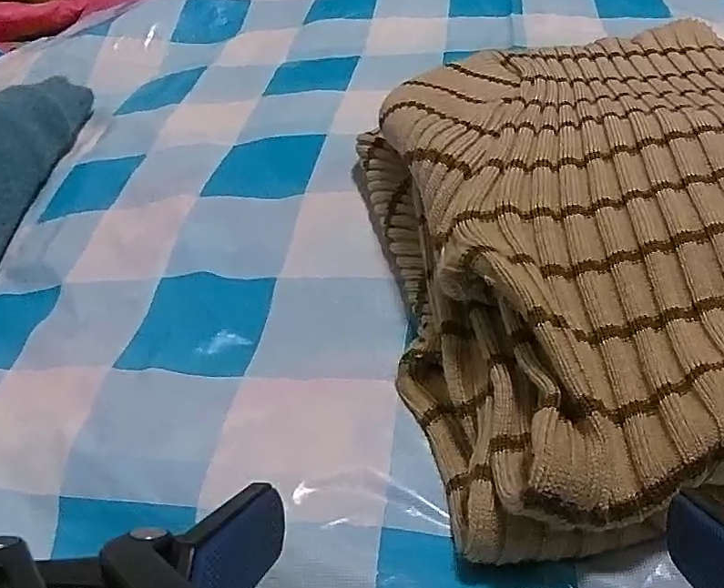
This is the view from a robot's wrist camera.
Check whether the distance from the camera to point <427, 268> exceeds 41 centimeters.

No.

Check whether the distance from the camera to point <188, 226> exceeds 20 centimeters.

Yes.

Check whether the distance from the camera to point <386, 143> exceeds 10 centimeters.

Yes.

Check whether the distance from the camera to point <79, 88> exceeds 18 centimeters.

Yes.

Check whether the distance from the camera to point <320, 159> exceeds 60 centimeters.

No.

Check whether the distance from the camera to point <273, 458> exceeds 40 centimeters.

No.

